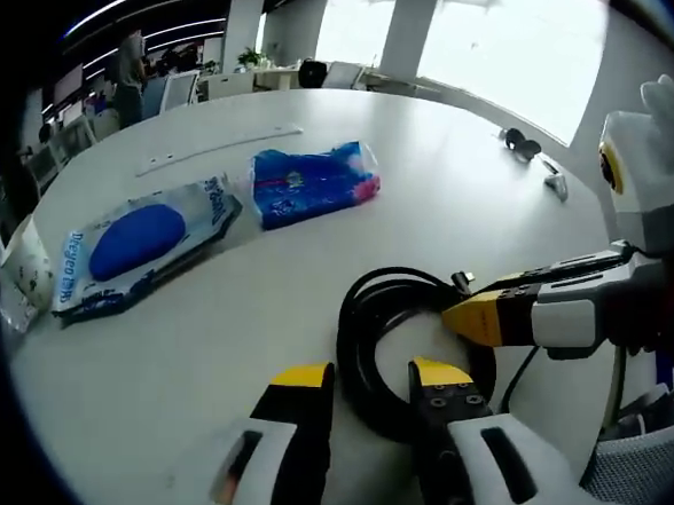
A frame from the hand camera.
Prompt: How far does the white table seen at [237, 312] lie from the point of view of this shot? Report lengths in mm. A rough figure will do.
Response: 144

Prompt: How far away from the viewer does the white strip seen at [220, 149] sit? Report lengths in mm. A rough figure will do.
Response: 323

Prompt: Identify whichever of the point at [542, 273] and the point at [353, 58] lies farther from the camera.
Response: point at [353, 58]

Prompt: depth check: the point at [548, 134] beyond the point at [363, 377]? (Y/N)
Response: Y

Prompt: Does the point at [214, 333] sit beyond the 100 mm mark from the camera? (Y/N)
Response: Y

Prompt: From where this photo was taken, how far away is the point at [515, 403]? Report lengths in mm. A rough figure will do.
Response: 106

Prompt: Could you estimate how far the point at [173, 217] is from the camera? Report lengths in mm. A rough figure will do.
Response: 182

